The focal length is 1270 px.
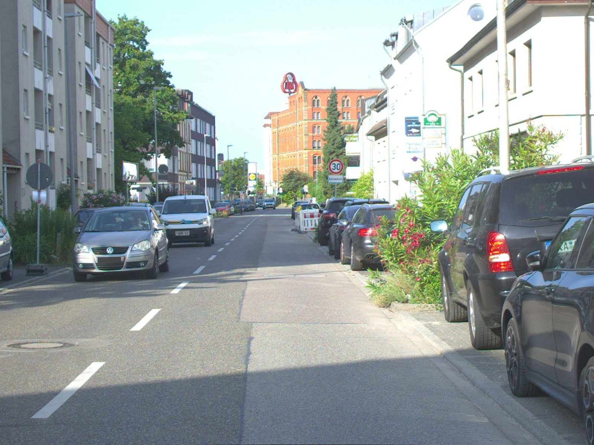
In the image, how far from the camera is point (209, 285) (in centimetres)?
2250

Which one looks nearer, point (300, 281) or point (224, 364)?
point (224, 364)

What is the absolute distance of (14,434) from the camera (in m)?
8.19

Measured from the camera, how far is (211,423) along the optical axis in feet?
28.5

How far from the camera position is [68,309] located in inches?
705

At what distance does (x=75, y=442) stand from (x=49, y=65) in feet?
172

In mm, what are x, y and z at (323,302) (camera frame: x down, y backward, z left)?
(1157, -18452, -385)

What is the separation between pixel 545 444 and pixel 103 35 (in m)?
69.8

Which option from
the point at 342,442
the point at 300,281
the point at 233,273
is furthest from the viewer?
the point at 233,273

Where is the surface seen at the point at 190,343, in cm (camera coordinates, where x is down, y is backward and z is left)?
(126, -1339, 112)

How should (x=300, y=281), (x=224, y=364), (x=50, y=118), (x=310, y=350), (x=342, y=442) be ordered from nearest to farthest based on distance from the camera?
(x=342, y=442) < (x=224, y=364) < (x=310, y=350) < (x=300, y=281) < (x=50, y=118)

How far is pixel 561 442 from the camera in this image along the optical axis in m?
7.96

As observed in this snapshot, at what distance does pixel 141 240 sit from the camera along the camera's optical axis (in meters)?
25.2

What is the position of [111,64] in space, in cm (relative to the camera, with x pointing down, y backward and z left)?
(-986, -7968, 1163)

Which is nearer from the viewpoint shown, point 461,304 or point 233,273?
point 461,304

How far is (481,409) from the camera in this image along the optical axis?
940 centimetres

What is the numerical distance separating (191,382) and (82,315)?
6.79m

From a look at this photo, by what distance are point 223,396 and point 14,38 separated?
46.4 m

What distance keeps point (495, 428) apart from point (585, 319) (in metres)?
1.86

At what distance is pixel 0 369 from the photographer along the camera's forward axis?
37.3ft

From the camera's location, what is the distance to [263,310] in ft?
57.1

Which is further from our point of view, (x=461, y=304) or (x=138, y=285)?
(x=138, y=285)

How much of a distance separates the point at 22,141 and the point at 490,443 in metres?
47.9
